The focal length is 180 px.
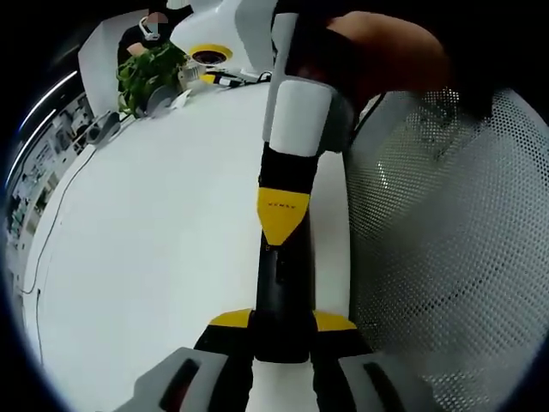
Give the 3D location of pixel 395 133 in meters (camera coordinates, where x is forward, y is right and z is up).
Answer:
(0.146, 0.115, 0.088)

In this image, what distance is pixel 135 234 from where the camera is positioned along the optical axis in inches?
6.21

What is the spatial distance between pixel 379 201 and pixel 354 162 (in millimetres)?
72

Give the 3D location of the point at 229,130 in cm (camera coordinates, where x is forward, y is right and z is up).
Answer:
(26.7, -9.0, 14.8)

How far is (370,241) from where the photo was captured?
14.9 cm

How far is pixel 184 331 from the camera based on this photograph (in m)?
0.108

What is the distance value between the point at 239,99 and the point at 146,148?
0.244 metres

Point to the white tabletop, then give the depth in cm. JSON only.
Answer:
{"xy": [154, 257], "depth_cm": 14.4}

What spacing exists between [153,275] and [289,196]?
150mm

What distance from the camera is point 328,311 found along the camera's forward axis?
121 mm

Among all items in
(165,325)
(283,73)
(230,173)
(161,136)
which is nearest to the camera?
(283,73)

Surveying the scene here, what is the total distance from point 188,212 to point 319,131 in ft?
0.533

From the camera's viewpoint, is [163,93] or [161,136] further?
[163,93]

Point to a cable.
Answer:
(55,220)

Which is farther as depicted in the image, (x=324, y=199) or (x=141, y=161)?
(x=141, y=161)

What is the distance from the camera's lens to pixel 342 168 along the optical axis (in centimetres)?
20.6

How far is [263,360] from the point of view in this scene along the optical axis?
94 mm

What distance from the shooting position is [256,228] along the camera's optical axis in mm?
161

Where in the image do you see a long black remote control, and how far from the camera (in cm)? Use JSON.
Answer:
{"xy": [281, 283], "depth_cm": 12.0}

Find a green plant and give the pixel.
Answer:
(150, 73)

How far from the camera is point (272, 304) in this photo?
0.369 feet
